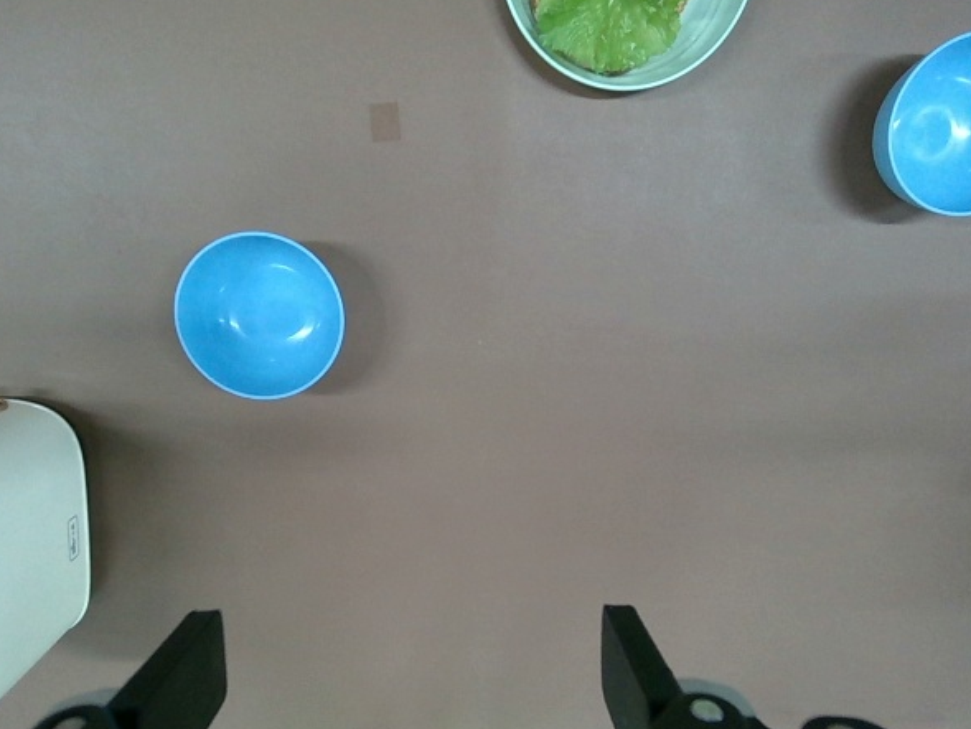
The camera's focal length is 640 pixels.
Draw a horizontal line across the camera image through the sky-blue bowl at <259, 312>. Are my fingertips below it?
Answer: Yes.
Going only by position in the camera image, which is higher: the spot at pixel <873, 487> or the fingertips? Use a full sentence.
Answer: The spot at pixel <873, 487> is higher in the camera image.
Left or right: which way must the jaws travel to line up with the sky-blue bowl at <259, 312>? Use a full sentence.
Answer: With respect to the fingers, the sky-blue bowl at <259, 312> is located on the left.
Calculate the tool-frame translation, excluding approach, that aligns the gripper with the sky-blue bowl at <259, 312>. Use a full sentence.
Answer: It's 6.3 in to the left and 3.3 in up in the gripper's frame.
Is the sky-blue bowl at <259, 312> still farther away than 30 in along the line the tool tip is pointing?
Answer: No
